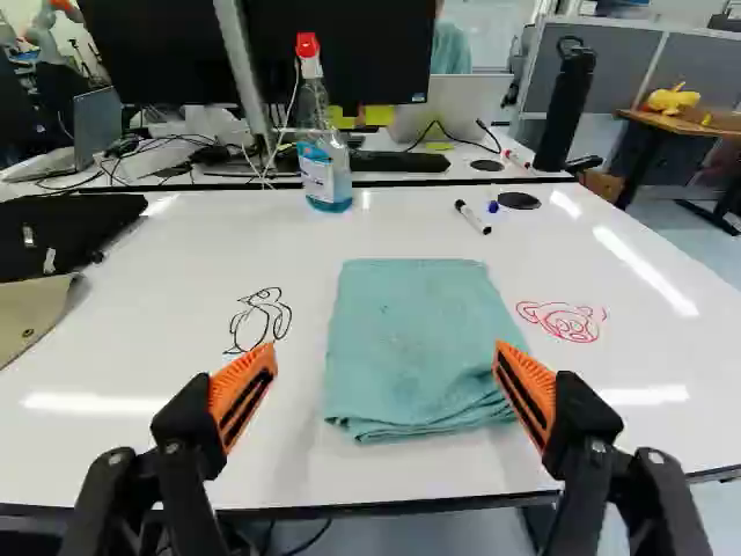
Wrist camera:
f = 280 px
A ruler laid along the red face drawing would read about 9cm.
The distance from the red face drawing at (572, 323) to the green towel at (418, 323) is 18cm.
